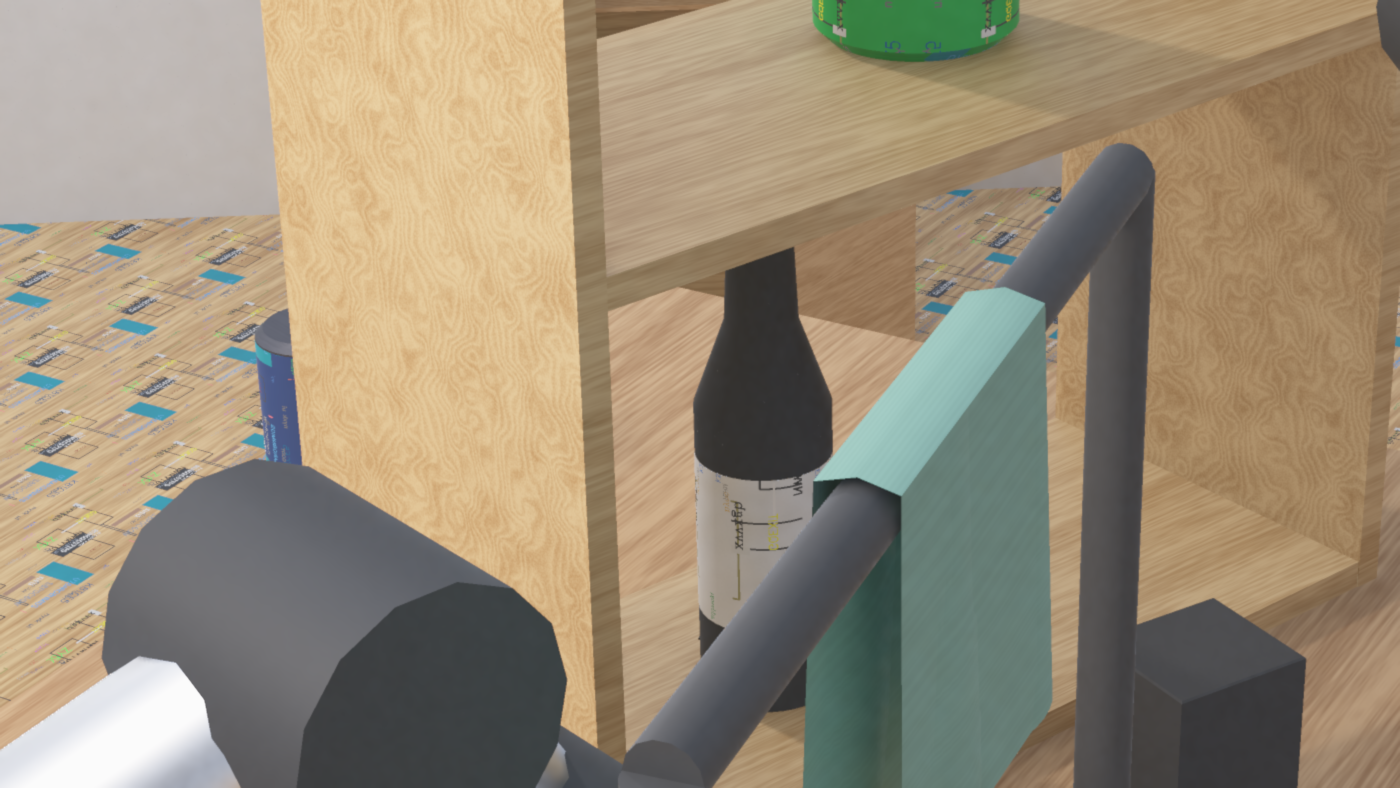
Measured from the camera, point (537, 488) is 120 cm away.
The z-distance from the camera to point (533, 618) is 98 cm.
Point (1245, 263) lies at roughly 150 cm from the camera.
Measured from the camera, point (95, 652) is 148 cm away.
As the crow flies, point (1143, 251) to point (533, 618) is 25 cm.
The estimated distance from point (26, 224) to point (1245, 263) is 276 cm.
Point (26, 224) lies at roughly 403 cm from the camera.
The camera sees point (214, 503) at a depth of 101 cm.
